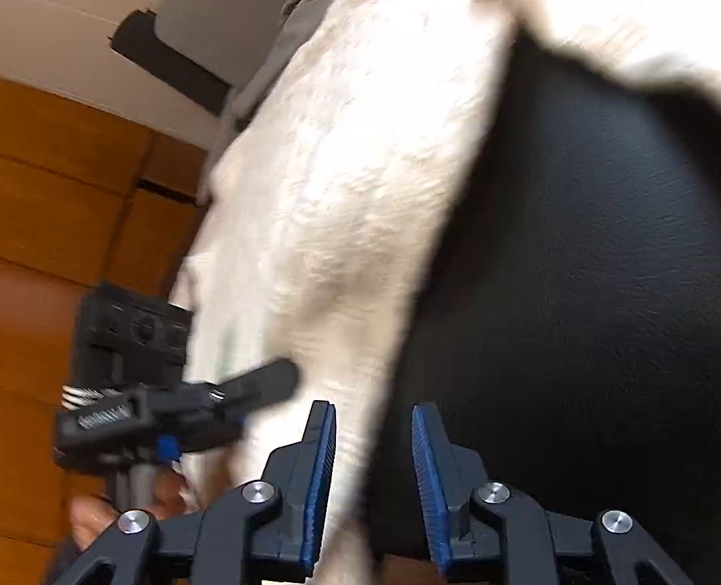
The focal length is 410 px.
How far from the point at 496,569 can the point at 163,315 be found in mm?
261

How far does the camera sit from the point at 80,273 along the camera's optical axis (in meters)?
1.079

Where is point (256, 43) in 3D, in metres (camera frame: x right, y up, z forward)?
(-0.279, 0.665, 0.932)

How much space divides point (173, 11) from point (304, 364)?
119.5 cm

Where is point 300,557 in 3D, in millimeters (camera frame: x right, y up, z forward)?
(-12, -50, 66)

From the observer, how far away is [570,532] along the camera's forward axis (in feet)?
0.217

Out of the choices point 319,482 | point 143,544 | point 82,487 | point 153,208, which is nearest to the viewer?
point 143,544

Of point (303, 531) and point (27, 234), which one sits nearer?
point (303, 531)

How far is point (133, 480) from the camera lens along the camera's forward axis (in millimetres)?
187

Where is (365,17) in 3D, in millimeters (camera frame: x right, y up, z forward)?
(3, 222, 281)

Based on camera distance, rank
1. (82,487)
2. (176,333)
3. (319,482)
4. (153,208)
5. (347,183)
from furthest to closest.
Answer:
(153,208), (82,487), (176,333), (347,183), (319,482)

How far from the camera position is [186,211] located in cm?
138.7

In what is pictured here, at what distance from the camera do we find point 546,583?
2.03 inches

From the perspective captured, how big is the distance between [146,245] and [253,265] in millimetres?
1148

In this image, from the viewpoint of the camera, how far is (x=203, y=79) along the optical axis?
1.113 meters

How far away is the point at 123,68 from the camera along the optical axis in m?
1.197

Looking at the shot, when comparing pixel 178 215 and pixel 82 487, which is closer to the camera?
pixel 82 487

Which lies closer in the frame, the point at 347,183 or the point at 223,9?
the point at 347,183

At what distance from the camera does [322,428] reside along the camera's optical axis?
10.7cm

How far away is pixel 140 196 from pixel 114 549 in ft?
4.928

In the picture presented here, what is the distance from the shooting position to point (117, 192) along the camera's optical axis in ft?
4.111

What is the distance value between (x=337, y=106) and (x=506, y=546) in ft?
0.847

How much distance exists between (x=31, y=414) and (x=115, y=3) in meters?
1.322
